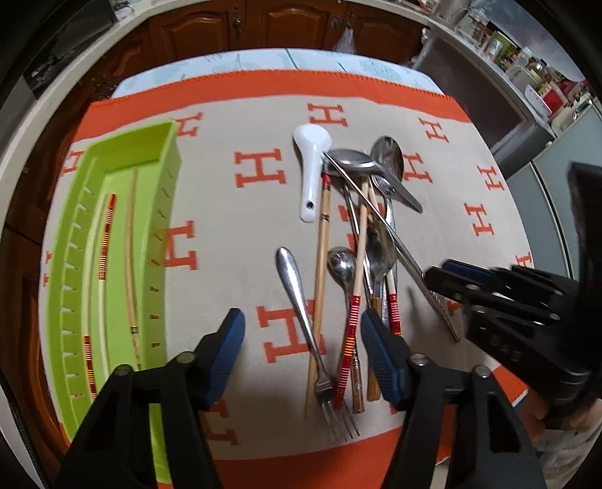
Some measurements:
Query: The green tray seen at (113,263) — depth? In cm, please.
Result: About 16.4 centimetres
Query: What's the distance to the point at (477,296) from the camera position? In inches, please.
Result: About 4.4 inches
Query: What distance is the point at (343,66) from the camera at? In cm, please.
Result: About 30.8 centimetres
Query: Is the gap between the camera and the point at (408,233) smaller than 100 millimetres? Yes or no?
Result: No
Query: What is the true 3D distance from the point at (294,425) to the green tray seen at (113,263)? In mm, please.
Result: About 213 millimetres
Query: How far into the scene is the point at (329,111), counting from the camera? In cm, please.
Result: About 24.8 centimetres
